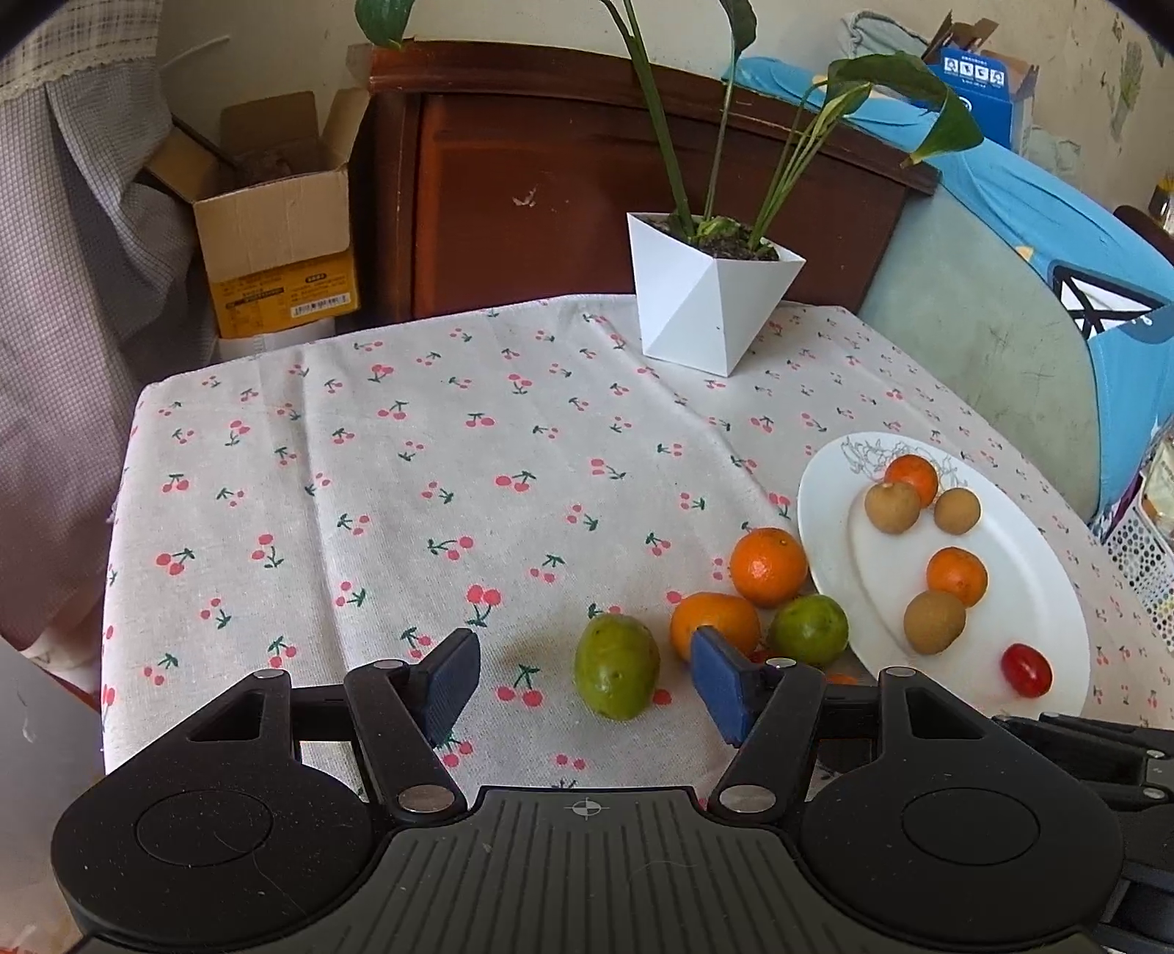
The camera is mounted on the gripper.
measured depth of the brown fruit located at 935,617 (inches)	7.5
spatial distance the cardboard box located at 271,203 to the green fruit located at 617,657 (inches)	15.3
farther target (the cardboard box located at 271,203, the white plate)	cardboard box
